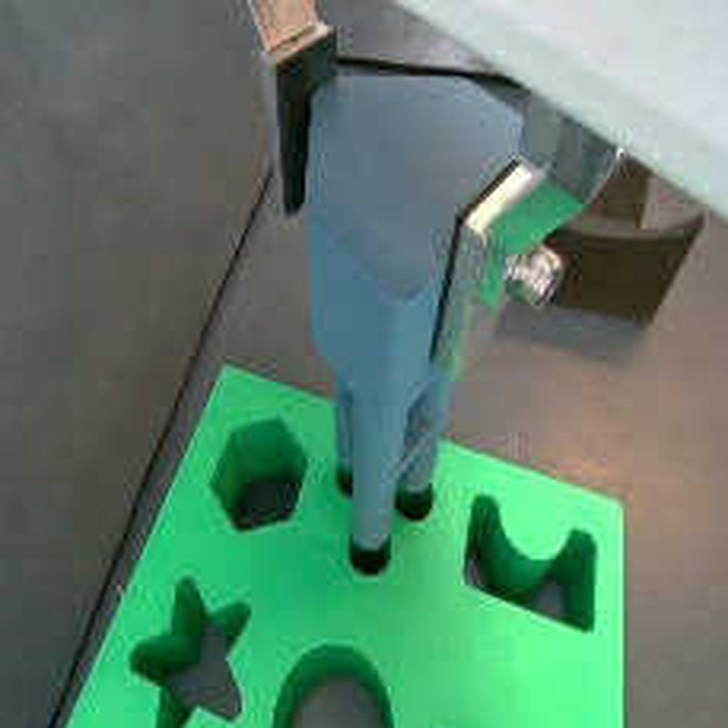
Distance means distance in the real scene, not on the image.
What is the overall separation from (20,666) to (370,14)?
20.49 inches

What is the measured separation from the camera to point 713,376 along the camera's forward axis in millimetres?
359

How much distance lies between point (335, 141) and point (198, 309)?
0.829 feet

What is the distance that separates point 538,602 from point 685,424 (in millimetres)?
149

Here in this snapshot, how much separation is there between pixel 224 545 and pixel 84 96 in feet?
0.829

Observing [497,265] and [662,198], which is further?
[662,198]

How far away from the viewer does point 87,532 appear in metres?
0.283

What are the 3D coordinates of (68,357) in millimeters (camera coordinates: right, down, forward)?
(-179, -3, 292)

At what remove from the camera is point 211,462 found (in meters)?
0.271

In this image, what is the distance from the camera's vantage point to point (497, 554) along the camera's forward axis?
27.0 centimetres

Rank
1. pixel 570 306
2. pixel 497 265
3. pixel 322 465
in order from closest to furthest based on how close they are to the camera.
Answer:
pixel 497 265 < pixel 322 465 < pixel 570 306

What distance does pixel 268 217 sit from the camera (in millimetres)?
435

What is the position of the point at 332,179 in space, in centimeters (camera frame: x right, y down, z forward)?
(-0.9, -4.1, 14.5)

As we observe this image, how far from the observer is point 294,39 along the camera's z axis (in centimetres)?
13.0

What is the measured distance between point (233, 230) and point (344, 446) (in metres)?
0.227

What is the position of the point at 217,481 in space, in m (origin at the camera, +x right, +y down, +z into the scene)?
(-0.082, 0.049, 0.276)

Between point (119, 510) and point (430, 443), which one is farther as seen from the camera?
point (119, 510)

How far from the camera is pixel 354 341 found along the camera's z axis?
16.1 centimetres

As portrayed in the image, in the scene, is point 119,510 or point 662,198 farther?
point 662,198

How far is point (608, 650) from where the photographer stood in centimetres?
22.9

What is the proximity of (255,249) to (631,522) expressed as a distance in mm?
313

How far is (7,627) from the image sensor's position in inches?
9.68

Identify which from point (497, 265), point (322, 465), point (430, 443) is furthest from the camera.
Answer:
point (322, 465)
